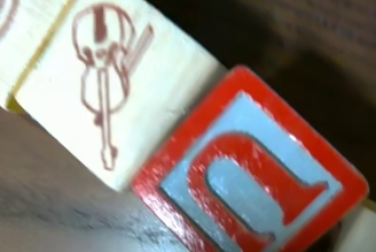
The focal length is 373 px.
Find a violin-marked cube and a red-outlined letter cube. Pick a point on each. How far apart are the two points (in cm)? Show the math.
Violin-marked cube: pixel (112, 82), depth ≈ 6.7 cm
Red-outlined letter cube: pixel (249, 185), depth ≈ 6.2 cm
Difference across the image ≈ 3.0 cm
Depth difference = 6.7 - 6.2 = 0.5 cm
Total distance = sqrt(difference across the image^2 + depth difference^2) = sqrt(3.0^2 + 0.5^2) = 3.0 cm
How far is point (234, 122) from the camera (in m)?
0.062
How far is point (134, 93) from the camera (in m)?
0.066
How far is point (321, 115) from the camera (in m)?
0.086
